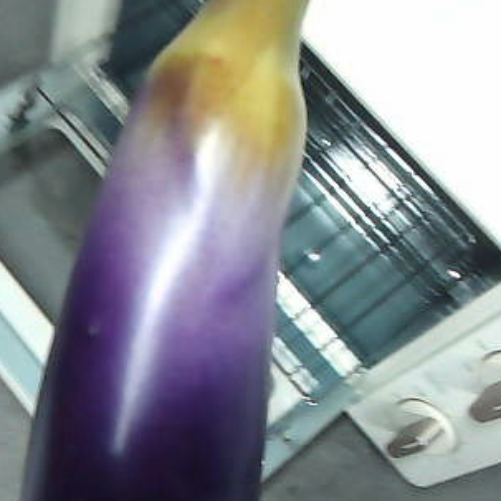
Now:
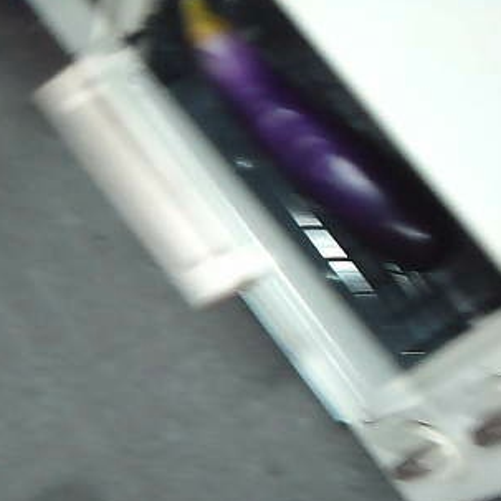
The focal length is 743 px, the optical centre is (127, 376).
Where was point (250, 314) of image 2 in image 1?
hidden
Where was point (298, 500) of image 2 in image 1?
[296, 485]
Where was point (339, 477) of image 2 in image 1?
[333, 457]
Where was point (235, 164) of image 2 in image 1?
hidden
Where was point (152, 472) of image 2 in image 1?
hidden
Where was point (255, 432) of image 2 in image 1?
hidden
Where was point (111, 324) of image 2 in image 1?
hidden
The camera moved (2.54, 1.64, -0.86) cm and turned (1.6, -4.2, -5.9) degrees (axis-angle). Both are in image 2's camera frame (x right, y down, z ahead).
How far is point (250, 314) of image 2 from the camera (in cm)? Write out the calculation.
Match in image 1: hidden, so can't triangulate
Estimated depth ≈ 50.8 cm
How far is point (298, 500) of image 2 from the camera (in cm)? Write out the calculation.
Match in image 1: (296, 485)
Lens distortion: small
With the camera's turn undone = (296, 485) rotated by (-1.6, 4.2, 5.9) degrees = (342, 529)
Shift in x = 342 − 298 = 44 px
Pixels from centre = 342 − 127 = 215 px
Depth = (focal length × move right − pixels from centre × move ahead) / shift = (743 × 2.54 − 215 × (-0.86)) / 44 = (1887.22 − (-184.9)) / 44 = 2072.12 / 44 = 47.1 cm
